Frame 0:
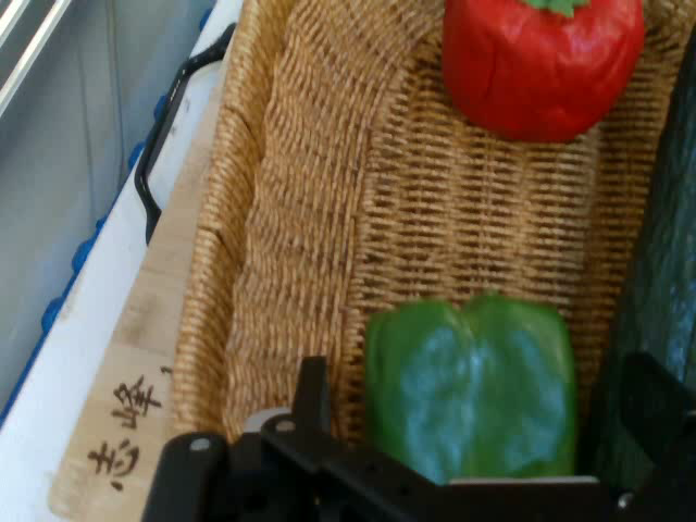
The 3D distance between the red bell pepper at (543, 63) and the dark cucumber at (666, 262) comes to 8 centimeters.
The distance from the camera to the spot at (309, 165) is 27 centimeters.
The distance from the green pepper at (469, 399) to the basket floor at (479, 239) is 8 centimeters.
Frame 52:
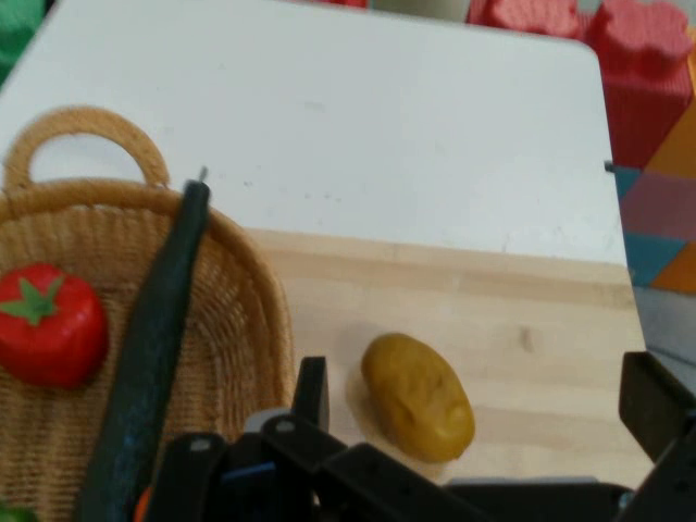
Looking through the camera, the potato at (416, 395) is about 41 centimeters away.
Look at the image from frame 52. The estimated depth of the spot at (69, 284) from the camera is 42 centimeters.
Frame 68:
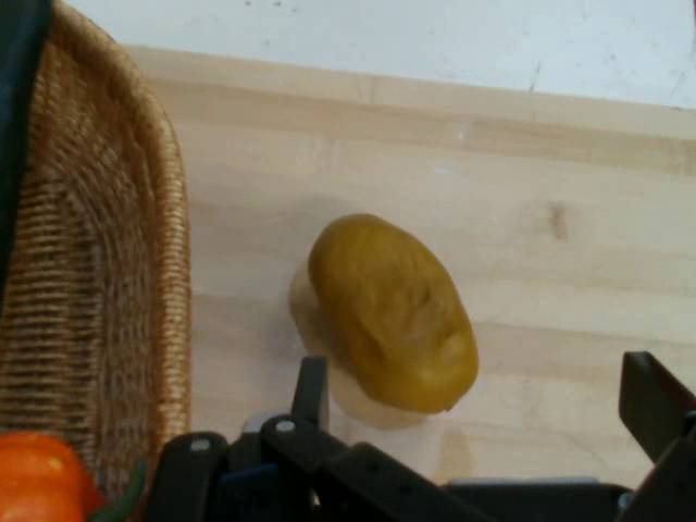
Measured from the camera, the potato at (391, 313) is 26 centimeters away.
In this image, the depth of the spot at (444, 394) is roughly 26 centimeters.
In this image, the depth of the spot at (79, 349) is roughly 29 centimeters.
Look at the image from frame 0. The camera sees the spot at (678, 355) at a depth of 21 centimeters.
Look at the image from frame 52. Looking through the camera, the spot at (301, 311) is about 50 centimeters away.
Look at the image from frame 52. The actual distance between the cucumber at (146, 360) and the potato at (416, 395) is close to 16 centimeters.
